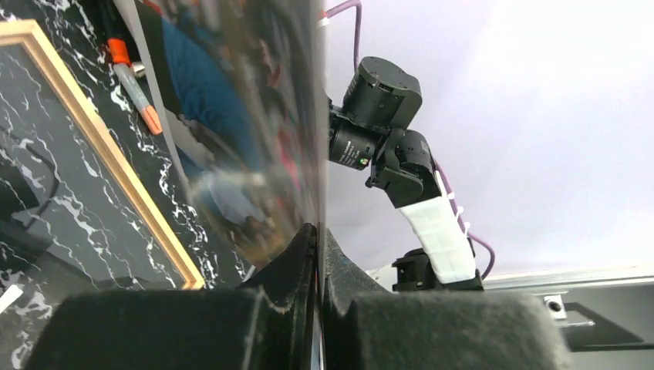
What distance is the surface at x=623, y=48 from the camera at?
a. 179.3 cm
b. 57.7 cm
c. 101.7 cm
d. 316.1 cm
b.
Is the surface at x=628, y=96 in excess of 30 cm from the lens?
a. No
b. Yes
b.
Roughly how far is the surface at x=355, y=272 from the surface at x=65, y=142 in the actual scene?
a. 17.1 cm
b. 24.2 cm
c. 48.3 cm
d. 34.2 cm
c.
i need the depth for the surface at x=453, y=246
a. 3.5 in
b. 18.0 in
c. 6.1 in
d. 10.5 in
b.
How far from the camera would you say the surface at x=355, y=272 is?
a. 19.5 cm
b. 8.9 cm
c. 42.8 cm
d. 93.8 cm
b.
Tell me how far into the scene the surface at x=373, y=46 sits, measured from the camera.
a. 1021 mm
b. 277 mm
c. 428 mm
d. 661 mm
d.
